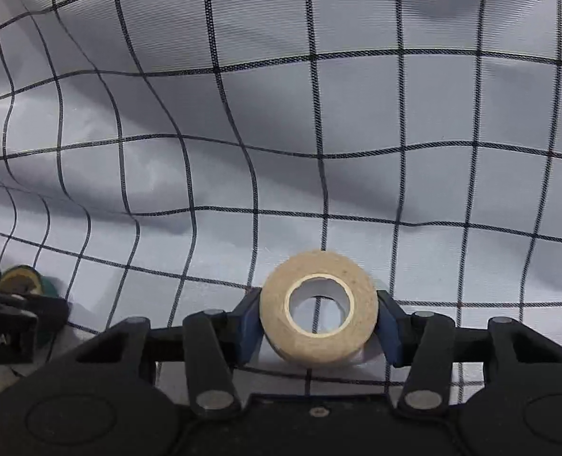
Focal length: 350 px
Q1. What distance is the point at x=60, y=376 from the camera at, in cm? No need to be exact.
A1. 6 centimetres

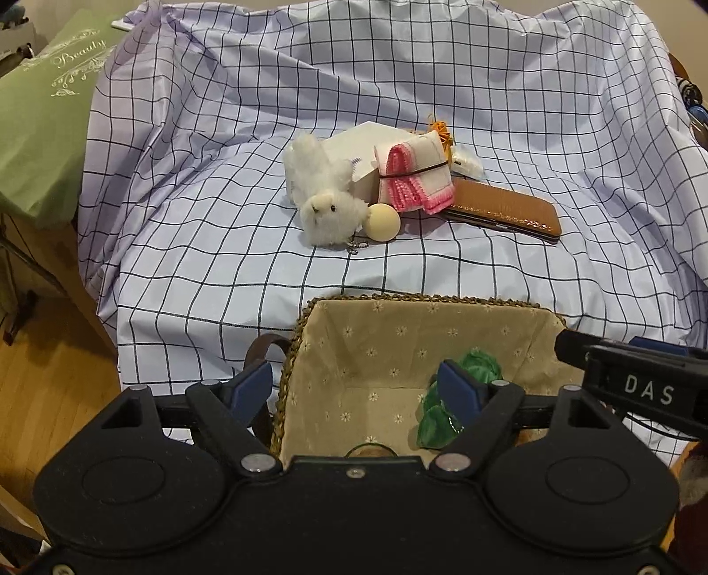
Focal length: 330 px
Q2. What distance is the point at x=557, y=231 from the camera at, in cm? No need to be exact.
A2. 32 centimetres

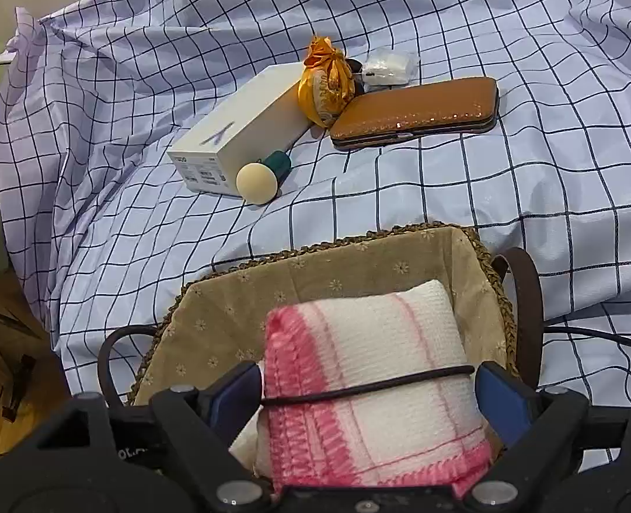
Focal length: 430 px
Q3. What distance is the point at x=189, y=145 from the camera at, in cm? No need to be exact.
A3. 42 centimetres

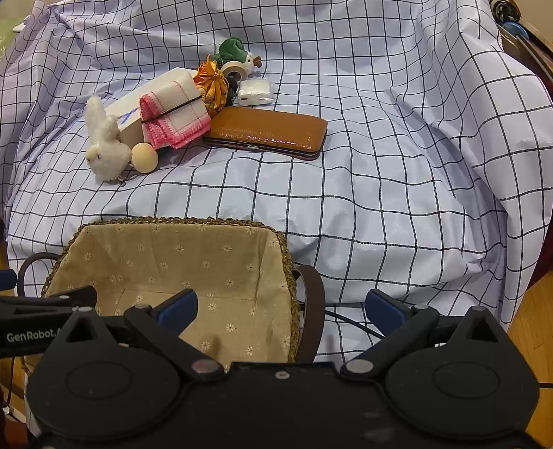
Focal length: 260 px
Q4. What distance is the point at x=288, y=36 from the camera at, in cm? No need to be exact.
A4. 41 centimetres

